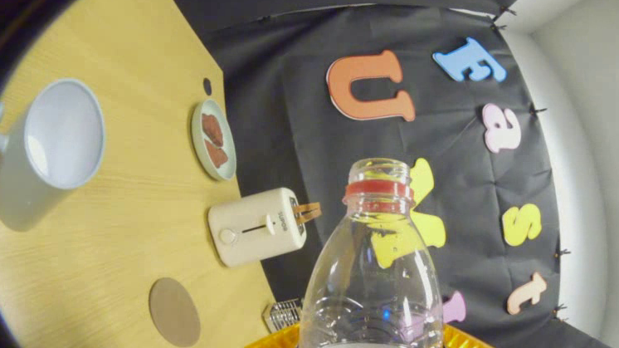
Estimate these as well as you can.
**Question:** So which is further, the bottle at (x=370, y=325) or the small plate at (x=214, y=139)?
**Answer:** The small plate.

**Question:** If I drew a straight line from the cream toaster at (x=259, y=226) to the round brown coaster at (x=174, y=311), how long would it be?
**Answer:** 8.7 inches.

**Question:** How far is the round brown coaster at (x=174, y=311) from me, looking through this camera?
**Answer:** 10.0 inches.

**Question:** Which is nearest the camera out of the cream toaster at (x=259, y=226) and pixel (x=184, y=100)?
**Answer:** The cream toaster at (x=259, y=226).

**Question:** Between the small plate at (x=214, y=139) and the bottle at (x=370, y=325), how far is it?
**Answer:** 24.7 inches.

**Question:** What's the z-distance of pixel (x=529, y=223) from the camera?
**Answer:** 35.9 inches.

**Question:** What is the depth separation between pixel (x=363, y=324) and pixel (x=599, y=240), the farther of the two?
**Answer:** 38.3 inches.

